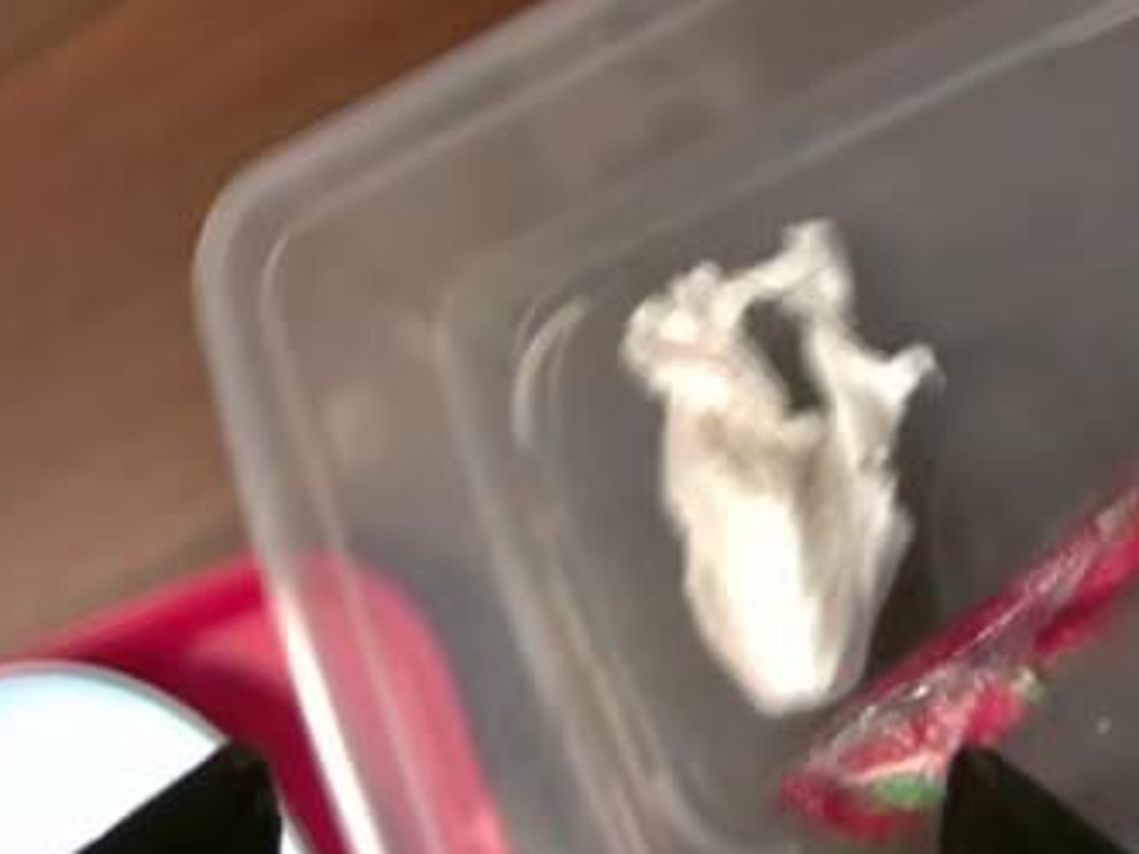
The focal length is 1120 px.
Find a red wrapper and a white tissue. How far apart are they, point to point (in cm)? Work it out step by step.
Red wrapper: at (955, 697), depth ≈ 23.5 cm
White tissue: at (780, 505), depth ≈ 24.6 cm
Difference in the image plane ≈ 5.3 cm
Depth difference = 24.6 - 23.5 = 1.1 cm
Straight-line distance = √(difference in the image plane² + depth difference²) = √(5.3² + 1.1²) = 5.4 cm
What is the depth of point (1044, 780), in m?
0.248
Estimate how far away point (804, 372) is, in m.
0.258
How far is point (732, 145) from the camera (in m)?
0.278
